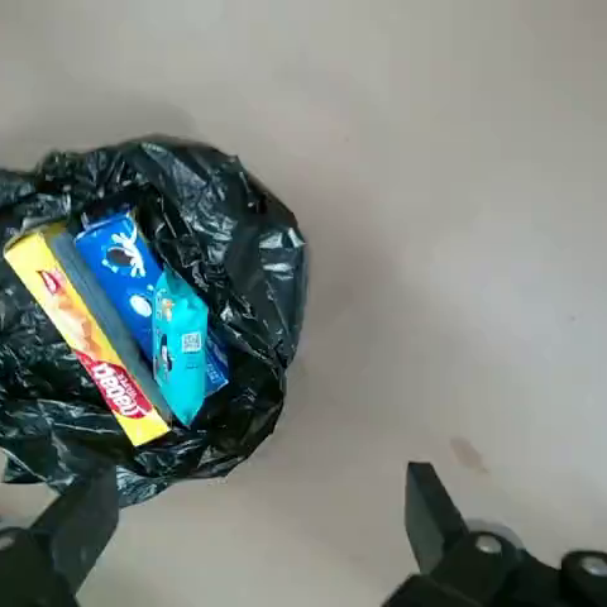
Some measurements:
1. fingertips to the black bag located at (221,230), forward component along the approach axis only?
Around 0.210 metres to go.
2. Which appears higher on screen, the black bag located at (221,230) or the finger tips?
In the image, the black bag located at (221,230) appears higher than the finger tips.
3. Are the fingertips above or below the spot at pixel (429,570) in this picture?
In the picture, the fingertips are above the spot at pixel (429,570).
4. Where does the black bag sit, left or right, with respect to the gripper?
Hmm, left.
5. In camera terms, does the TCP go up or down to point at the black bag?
Shift up.
